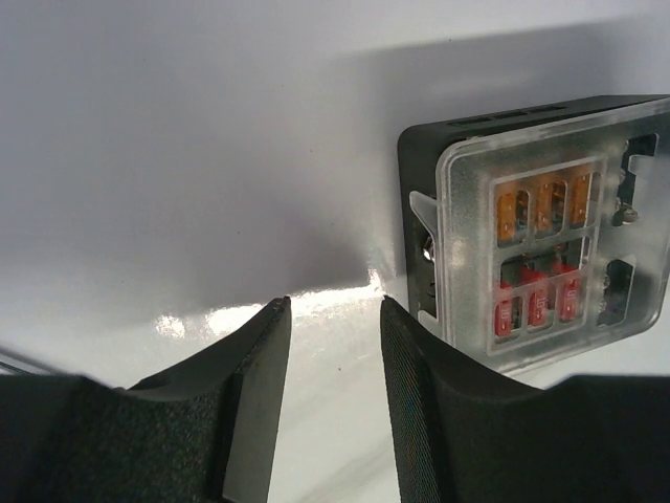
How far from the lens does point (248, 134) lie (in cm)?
12.9

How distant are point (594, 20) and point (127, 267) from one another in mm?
177

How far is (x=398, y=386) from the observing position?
10.0 cm

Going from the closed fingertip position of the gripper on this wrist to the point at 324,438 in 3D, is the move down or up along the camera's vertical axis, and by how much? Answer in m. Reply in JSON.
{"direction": "down", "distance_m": 0.066}

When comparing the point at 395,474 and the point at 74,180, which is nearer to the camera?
the point at 74,180

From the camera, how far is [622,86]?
147 mm

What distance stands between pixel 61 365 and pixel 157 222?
69mm

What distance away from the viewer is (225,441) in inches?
2.58

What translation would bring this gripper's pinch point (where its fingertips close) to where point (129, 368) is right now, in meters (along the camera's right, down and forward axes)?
(-0.075, 0.027, 0.004)

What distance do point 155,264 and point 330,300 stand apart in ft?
0.210

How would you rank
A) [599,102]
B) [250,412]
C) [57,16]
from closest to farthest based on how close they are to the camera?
[250,412]
[57,16]
[599,102]

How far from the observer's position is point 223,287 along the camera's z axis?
14.7 cm

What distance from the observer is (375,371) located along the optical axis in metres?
0.175

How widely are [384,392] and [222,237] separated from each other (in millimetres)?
98

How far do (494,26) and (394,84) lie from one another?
0.037 m

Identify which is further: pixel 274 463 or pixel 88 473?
pixel 274 463

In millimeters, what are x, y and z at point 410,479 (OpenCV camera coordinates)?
(14, 48, 85)

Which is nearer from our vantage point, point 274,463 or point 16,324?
point 16,324

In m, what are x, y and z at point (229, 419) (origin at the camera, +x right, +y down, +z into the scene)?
(-0.019, 0.028, 0.067)

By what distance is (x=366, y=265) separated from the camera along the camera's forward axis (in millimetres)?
155

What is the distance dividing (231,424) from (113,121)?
0.100 meters

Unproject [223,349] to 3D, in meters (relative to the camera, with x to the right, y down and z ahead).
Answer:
(-0.027, 0.023, 0.094)

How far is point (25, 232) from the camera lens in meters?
0.129

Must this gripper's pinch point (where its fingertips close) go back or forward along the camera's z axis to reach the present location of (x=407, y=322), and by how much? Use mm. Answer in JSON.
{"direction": "back", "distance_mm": 34}

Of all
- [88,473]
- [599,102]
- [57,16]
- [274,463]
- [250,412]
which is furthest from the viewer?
[274,463]

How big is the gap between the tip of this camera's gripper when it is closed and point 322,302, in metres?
0.008

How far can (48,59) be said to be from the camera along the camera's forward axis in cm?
11.3
